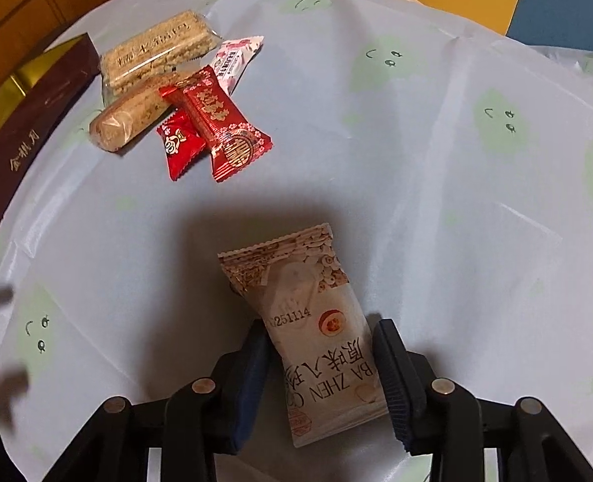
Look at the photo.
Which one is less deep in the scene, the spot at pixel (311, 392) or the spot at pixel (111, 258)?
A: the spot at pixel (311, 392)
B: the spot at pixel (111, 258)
A
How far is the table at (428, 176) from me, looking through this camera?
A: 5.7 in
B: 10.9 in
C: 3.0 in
A
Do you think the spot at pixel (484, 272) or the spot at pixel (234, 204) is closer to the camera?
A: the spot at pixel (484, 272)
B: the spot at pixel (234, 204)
A
